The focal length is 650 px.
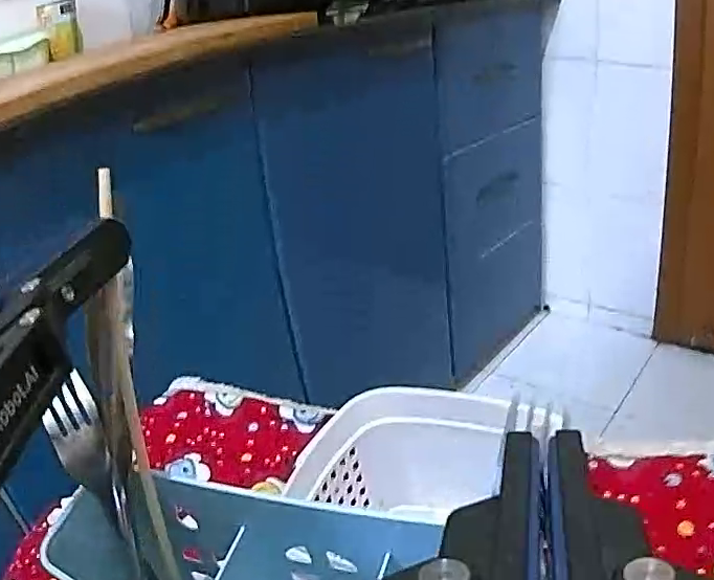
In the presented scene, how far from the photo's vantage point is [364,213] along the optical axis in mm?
979

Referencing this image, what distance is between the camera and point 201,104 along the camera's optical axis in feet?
2.32

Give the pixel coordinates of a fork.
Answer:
(532, 410)

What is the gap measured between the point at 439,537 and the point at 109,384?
0.463 feet

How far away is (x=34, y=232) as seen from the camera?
0.59 meters

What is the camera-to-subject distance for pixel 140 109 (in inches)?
25.54

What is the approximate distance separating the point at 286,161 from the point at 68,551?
0.66m

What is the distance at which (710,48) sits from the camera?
101.1cm

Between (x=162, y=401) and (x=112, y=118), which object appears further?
(x=112, y=118)

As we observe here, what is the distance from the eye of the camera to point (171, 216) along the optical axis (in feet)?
2.35

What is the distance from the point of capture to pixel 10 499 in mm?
620

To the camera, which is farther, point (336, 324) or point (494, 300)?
point (494, 300)

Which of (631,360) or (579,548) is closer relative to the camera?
(579,548)

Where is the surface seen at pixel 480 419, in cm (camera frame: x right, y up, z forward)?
(6.5, -7.0, 33.9)

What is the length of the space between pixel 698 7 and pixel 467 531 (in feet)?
4.01

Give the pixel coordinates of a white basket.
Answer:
[420,450]

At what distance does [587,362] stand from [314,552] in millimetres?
1258

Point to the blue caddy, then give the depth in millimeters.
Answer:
(242,565), 235 millimeters

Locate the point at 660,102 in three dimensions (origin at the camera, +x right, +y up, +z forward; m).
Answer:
(0.599, 0.390, 1.158)

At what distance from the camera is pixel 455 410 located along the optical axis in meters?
0.34
